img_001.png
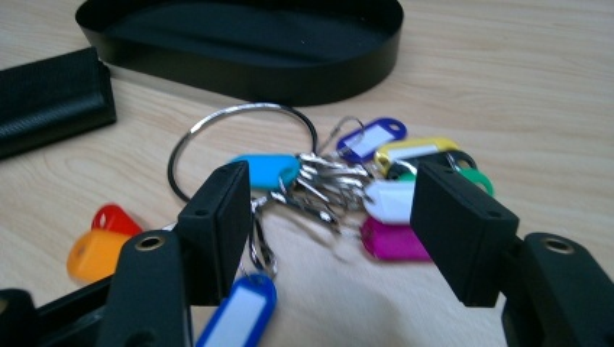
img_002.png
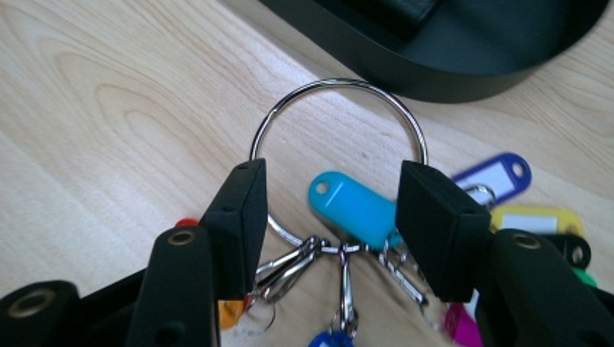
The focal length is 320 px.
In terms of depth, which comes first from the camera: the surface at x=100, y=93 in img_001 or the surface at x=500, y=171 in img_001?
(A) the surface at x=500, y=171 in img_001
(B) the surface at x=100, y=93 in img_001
A
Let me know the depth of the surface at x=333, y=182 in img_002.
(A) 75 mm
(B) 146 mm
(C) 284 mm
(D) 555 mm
B
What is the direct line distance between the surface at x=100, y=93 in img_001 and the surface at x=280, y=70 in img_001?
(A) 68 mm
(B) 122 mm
B
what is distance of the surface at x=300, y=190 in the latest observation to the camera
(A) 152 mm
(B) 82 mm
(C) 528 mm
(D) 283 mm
A
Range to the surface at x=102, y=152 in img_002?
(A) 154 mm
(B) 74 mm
A
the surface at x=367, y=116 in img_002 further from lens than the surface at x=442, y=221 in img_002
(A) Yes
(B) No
A
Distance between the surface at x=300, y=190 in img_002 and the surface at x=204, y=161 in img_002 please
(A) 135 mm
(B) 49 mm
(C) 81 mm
B
